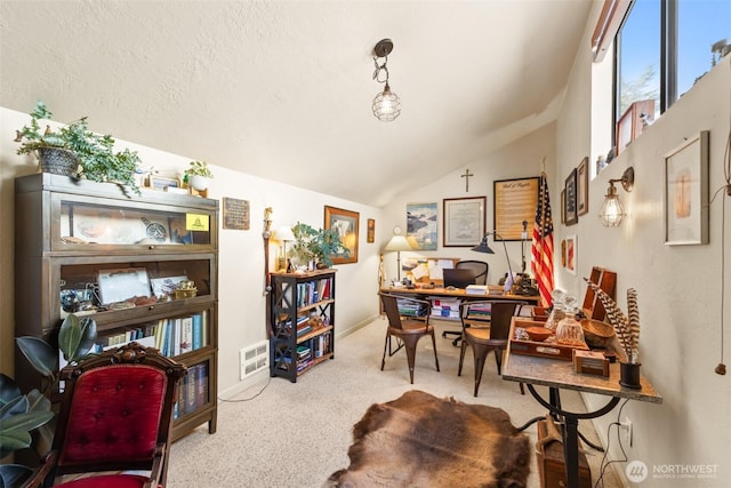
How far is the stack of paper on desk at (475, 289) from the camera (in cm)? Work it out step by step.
Endpoints: (465, 289), (488, 290)
Real span: about 27.8 cm
Span in pixels = sqrt((488 - 465)^2 + (290 - 289)^2) = 23 px
Focal length: about 300 px
Depth = focal length * real span / span in pixels = 300 * 27.8 / 23 = 362.6 cm
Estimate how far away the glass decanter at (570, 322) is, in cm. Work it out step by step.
Endpoints: (567, 296), (578, 348)
Real span: about 27.0 cm
Span in pixels = sqrt((578 - 567)^2 + (348 - 296)^2) = 53 px
Depth = focal length * real span / span in pixels = 300 * 27.0 / 53 = 152.8 cm
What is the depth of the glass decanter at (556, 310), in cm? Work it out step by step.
Endpoints: (562, 289), (552, 332)
Real span: about 25.7 cm
Span in pixels = sqrt((562 - 552)^2 + (332 - 289)^2) = 44 px
Depth = focal length * real span / span in pixels = 300 * 25.7 / 44 = 175.2 cm
